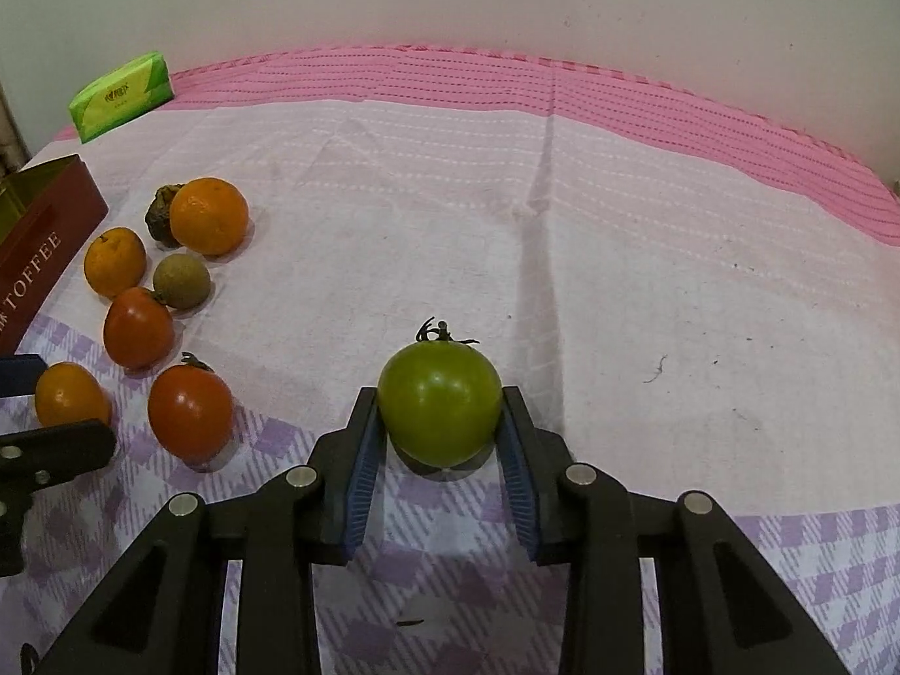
[request] What would you say the width of the green tomato-like fruit seen at [438, 387] is?
[reply] Around 3.4 cm, I'd say.
[request] Guess how far the orange seen at [209, 210] is from the lens.
[reply] Looks like 15.8 cm.
[request] How distant is the green tissue pack seen at [121, 95] from the orange seen at [209, 210]?
[reply] approx 35.8 cm
[request] Which is nearer to us in this shot, the green tissue pack seen at [121, 95] or the green tomato-like fruit seen at [438, 387]?
[reply] The green tomato-like fruit is nearer.
